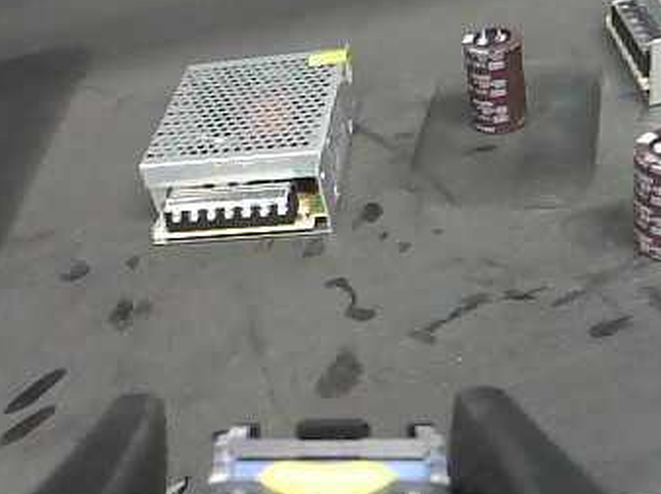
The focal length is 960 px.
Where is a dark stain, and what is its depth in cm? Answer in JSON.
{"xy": [343, 375], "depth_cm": 40.7}
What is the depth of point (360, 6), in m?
0.695
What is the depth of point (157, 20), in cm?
75.1
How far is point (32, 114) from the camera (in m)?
0.666
